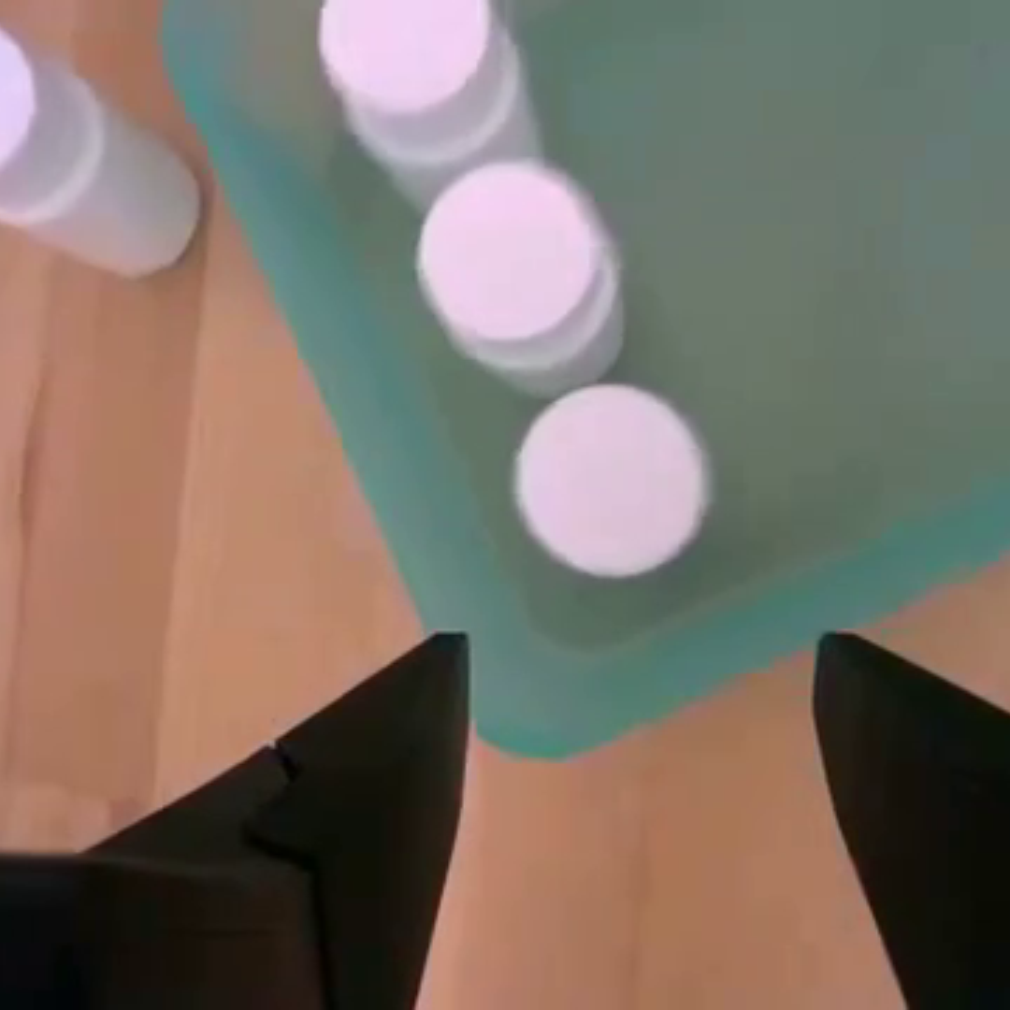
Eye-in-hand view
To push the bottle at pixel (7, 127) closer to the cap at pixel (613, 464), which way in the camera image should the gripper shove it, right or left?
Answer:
right
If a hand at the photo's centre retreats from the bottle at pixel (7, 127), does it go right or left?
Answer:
right
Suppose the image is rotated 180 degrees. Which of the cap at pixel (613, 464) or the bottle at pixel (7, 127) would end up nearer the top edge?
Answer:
the cap
